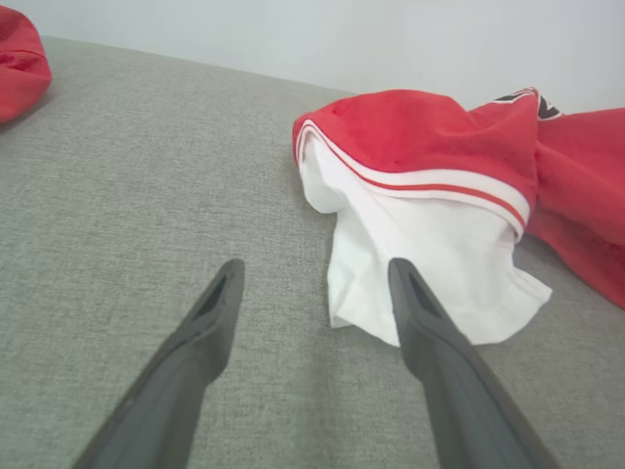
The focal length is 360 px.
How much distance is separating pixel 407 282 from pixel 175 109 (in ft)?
0.787

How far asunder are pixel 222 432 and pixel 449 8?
609mm

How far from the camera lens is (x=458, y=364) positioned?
72mm

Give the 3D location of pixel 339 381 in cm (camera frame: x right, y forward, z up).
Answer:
(1.1, 14.5, -6.1)

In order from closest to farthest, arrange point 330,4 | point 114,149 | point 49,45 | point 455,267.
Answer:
point 455,267 → point 114,149 → point 49,45 → point 330,4

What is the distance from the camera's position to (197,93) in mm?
301

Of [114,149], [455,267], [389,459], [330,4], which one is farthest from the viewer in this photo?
[330,4]

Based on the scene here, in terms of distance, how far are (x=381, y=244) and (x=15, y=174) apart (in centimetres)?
19.4

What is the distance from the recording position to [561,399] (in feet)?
0.530

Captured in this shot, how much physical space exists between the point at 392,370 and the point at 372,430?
0.028 metres

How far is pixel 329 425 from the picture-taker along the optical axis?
0.132m

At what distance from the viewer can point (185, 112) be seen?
0.271m

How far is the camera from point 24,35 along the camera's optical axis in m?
0.234

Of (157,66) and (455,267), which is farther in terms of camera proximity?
(157,66)

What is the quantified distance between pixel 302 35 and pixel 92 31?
29.6 cm

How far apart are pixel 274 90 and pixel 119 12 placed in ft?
1.060

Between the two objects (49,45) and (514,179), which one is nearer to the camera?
(514,179)

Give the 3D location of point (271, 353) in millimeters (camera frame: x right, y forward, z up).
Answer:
(-17, 147, -50)

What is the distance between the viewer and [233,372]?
139mm

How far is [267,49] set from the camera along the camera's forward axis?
1.778ft

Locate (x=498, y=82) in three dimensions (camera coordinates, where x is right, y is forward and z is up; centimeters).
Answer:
(30.1, 59.3, 24.7)

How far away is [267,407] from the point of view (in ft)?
0.435

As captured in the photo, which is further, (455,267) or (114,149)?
(114,149)
